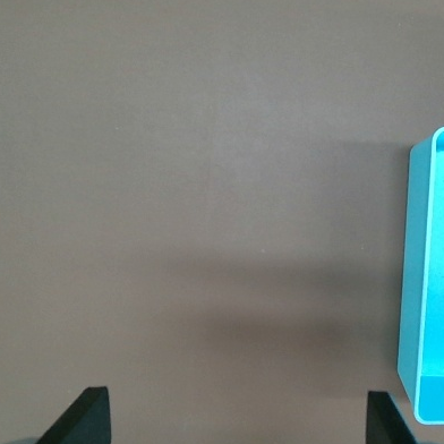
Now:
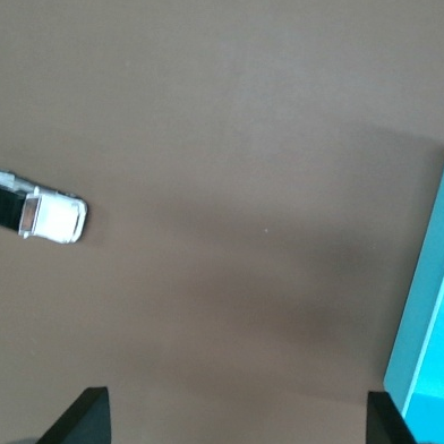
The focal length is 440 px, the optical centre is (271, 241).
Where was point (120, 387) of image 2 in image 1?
[156, 422]
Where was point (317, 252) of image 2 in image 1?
[312, 261]
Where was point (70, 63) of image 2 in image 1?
[67, 138]
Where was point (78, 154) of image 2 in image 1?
[85, 215]
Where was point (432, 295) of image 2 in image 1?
[419, 278]
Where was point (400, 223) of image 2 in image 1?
[381, 222]
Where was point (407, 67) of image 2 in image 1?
[357, 86]
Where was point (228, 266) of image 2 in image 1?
[234, 290]
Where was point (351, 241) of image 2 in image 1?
[341, 247]
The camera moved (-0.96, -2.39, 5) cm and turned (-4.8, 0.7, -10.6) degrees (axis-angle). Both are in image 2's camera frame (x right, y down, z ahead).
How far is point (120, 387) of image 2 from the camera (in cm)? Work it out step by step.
In image 1: (156, 422)
Lens distortion: small
Without the rotation = (156, 422) rotated by (4.8, -0.7, 10.6) degrees = (126, 357)
Parallax in y = 357 - 387 = -30 px
Pixels from centre = 357 - 241 = 116 px
Depth = (focal length × move down - pixels from centre × move ahead) / parallax = (440 × (-2.39) - 116 × 5) / (-30) = (-1051.6 - 580) / (-30) = -1631.6 / (-30) = 54.4 cm
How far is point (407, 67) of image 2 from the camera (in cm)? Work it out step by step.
In image 1: (357, 86)
Lens distortion: small
Without the rotation = (357, 86) rotated by (4.8, -0.7, 10.6) degrees = (385, 63)
Parallax in x = 385 - 407 = -22 px
Pixels from centre = 385 - 271 = 114 px
Depth = (focal length × move right - pixels from centre × move ahead) / parallax = (440 × (-0.96) - 114 × 5) / (-22) = (-422.4 - 570) / (-22) = -992.4 / (-22) = 45.1 cm
